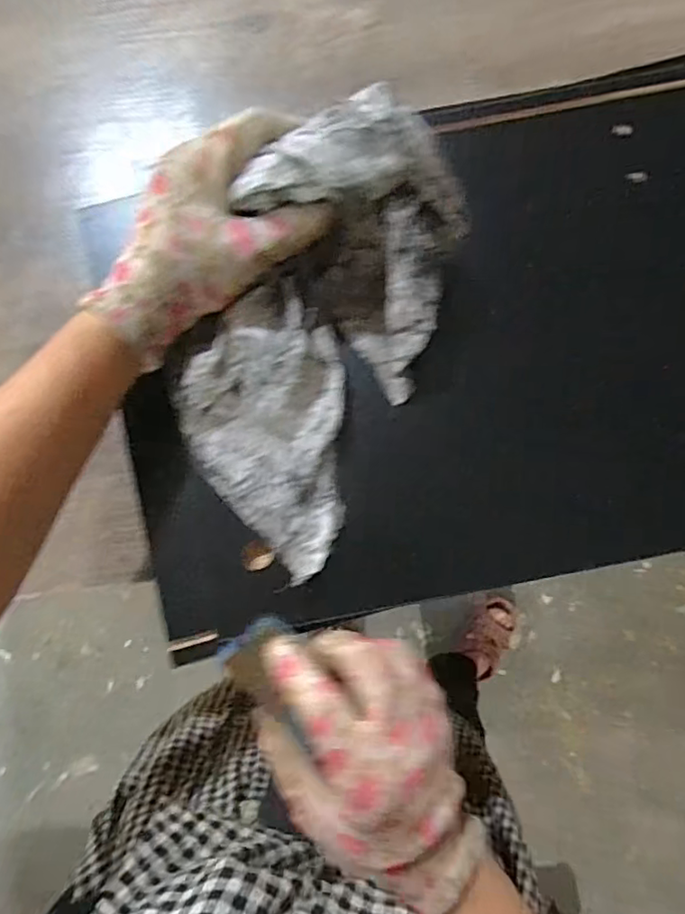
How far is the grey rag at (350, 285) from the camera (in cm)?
30.6
